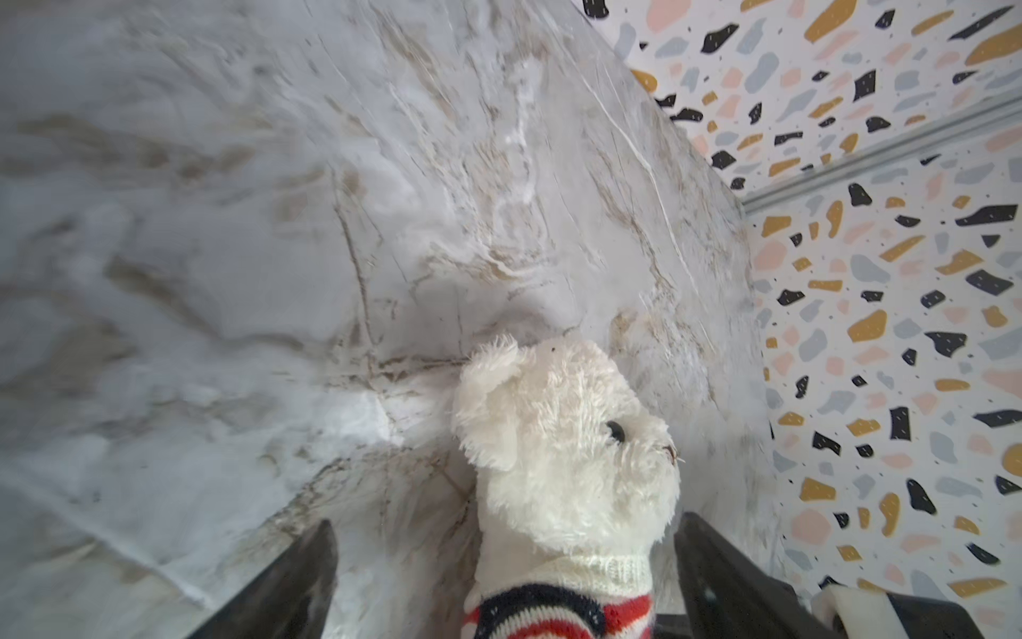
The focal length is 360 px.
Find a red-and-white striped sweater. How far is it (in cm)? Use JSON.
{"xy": [537, 611], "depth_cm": 15.0}
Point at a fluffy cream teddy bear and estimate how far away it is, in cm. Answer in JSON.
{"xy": [573, 456], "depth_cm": 16.4}
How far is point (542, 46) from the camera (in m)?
0.337
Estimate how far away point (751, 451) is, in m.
0.576
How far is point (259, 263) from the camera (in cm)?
16.4
